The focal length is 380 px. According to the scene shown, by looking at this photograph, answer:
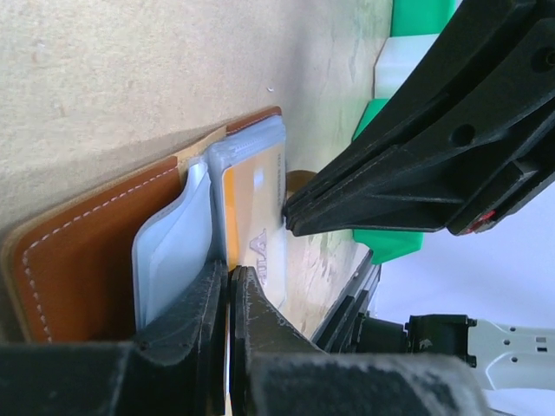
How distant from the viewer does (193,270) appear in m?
0.12

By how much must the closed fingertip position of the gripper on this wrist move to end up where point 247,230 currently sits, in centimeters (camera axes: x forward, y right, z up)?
(0.4, 0.6, 1.6)

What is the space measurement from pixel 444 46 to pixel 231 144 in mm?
95

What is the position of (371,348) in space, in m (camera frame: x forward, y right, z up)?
(0.476, 0.117, -0.177)

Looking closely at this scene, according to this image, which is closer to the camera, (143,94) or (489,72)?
(143,94)

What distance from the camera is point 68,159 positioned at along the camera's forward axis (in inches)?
3.48

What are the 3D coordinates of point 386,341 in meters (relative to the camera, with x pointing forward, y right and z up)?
(0.477, 0.135, -0.167)

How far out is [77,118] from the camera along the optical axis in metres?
0.09

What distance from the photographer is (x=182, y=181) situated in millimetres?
121

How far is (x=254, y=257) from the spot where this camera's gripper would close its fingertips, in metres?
0.02

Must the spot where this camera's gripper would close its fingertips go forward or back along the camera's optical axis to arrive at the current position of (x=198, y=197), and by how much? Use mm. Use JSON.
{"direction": "back", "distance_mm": 27}

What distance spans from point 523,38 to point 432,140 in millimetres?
43

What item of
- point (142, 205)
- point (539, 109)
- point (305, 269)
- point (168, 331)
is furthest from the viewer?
point (305, 269)

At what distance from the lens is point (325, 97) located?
0.29 meters

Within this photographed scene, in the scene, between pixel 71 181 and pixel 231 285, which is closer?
pixel 71 181

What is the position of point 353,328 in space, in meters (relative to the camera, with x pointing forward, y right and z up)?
(0.477, 0.094, -0.152)

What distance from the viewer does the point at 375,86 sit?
476mm

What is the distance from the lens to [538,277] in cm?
68.5

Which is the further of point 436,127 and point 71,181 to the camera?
point 436,127

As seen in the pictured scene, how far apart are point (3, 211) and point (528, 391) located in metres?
0.89

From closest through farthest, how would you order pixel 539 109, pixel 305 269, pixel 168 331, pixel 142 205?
pixel 168 331
pixel 142 205
pixel 539 109
pixel 305 269

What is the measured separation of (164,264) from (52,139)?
0.04 meters

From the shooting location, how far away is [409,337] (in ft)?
1.57

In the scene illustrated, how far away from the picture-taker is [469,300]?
735mm

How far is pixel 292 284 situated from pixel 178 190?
168 millimetres

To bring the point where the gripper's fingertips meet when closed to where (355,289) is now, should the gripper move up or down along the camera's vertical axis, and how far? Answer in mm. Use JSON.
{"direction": "down", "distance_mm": 90}

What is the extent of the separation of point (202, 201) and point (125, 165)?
28 mm
